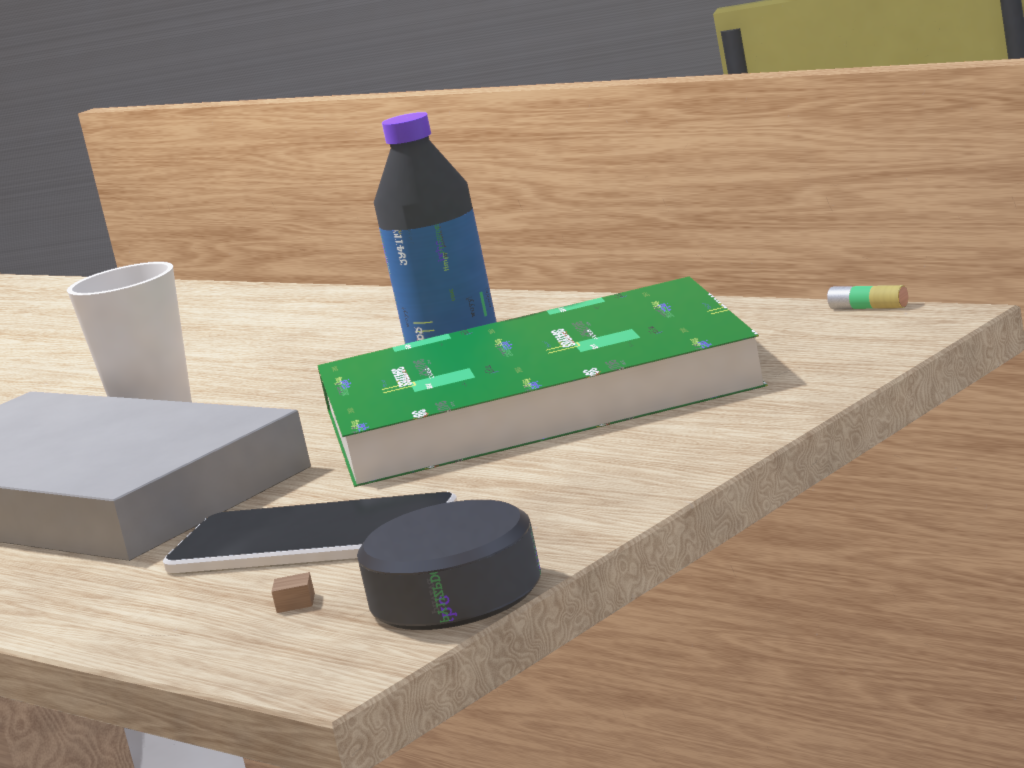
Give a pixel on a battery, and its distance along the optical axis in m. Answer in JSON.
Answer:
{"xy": [867, 297], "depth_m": 1.435}

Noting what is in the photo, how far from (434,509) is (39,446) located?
0.354m

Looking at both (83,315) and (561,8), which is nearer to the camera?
(83,315)

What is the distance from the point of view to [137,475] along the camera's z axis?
1.286 metres

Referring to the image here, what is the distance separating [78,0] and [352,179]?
1.900m

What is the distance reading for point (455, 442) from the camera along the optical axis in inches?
51.63

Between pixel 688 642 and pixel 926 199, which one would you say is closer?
pixel 926 199

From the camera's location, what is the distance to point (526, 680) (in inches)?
84.72

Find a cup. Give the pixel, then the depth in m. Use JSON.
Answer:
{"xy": [134, 331], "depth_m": 1.464}

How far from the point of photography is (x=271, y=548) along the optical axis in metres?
1.209

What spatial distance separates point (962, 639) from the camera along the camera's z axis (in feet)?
5.848

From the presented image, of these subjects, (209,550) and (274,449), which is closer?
(209,550)

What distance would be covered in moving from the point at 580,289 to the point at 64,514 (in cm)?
73.0

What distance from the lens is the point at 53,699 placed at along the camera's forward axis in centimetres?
114.9

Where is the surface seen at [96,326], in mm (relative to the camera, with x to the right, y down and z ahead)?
(-265, -37, 1466)

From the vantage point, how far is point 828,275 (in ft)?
5.737

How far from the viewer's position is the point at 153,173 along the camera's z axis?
89.39 inches

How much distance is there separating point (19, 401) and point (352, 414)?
283 millimetres

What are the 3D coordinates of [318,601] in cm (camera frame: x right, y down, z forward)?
(-9.6, 10.8, 114.3)
